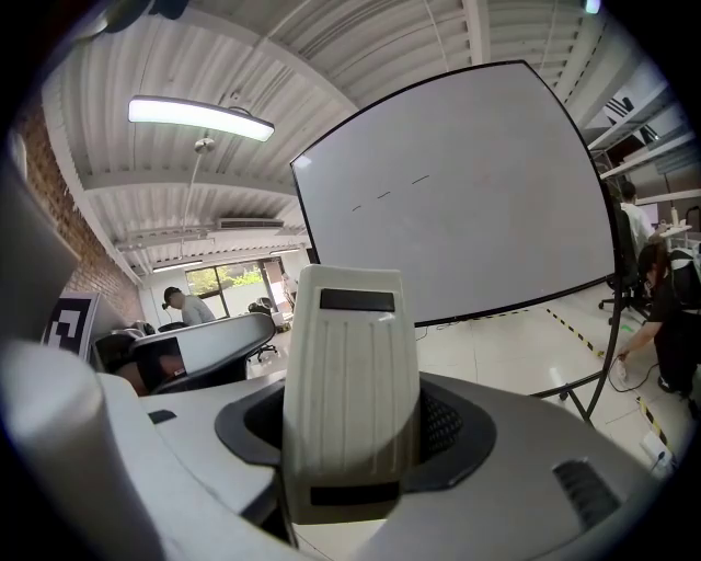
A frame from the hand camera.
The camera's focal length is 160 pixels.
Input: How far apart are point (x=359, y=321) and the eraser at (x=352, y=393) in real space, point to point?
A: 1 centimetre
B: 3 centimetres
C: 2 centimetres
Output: B: 3 centimetres
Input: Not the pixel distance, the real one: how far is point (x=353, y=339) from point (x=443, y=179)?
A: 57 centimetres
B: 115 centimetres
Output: A: 57 centimetres
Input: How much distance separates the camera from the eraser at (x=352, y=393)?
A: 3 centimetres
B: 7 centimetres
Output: B: 7 centimetres
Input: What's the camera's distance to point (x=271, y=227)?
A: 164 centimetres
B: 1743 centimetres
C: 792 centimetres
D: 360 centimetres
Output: D: 360 centimetres
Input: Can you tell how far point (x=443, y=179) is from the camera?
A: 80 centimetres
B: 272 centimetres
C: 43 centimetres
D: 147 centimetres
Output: C: 43 centimetres
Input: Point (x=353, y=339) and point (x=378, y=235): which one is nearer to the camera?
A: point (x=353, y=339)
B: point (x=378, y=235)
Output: A: point (x=353, y=339)
